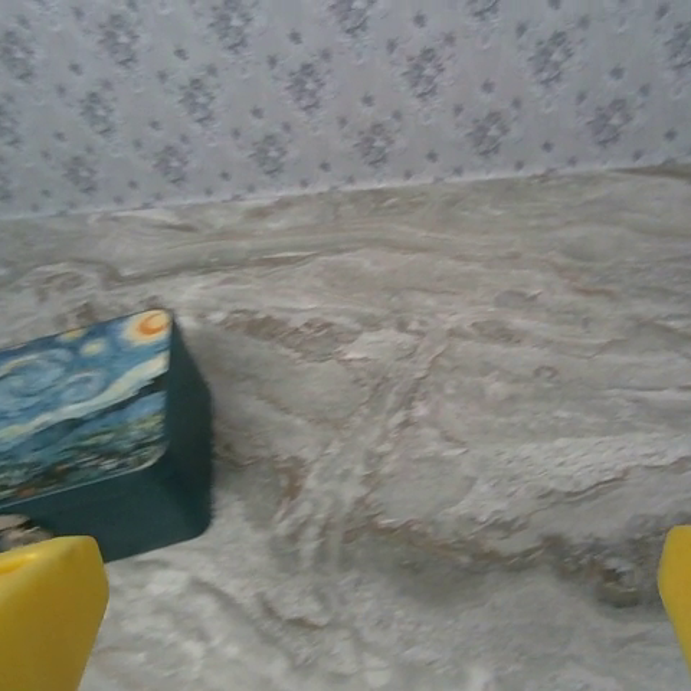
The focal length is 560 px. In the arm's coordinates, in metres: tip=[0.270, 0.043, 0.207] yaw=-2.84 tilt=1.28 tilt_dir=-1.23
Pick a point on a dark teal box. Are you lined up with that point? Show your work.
Dark teal box: at (75, 432)
Going straight down, the gripper lands: below the image
Error right in the image: about -0.178 m
Error up in the image: about 0.143 m
Image right, in the arm's axes = (cos(yaw), sin(yaw)) = (cos(-2.84), sin(-2.84)) = (-0.955, -0.297)
Image up, in the arm's axes = (-sin(yaw), cos(yaw)) = (0.297, -0.955)
Move = error right * image right + error up * image up = -0.178 * (-0.955, -0.297) + 0.143 * (0.297, -0.955) = (0.212, -0.084) m
Goal = tip + move = (0.270, 0.043) + (0.212, -0.084) = (0.482, -0.041) m
Length of the move = sqrt(0.212^2 + (-0.084)^2) = 0.228 m
Lined up (within 0.02 m)? 0.228 >= 0.02, so no
